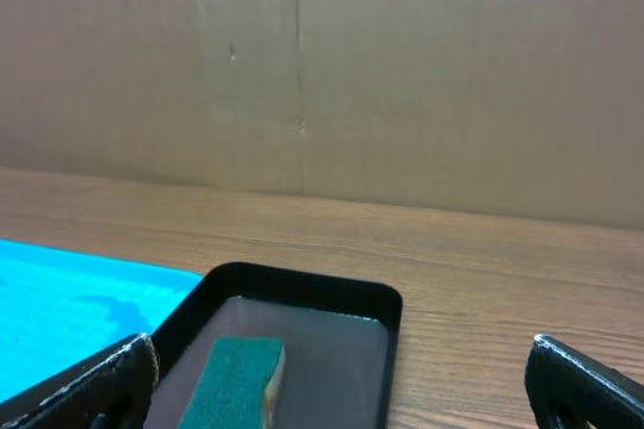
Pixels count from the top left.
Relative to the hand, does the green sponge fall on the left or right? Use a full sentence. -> To grasp the green sponge, the jaws have to slide left.
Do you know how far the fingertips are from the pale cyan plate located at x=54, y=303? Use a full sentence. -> The separation between the fingertips and the pale cyan plate measures 41.2 centimeters.
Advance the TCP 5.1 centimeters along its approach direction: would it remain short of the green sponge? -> Yes
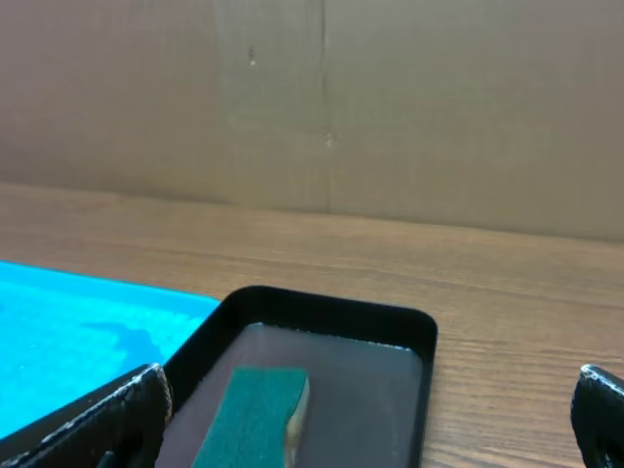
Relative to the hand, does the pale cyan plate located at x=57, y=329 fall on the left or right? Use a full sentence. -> To grasp the pale cyan plate, the jaws have to slide left.
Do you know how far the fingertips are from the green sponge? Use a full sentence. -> The separation between the fingertips and the green sponge measures 19.5 centimeters.
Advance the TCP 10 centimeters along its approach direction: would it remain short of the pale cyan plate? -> Yes
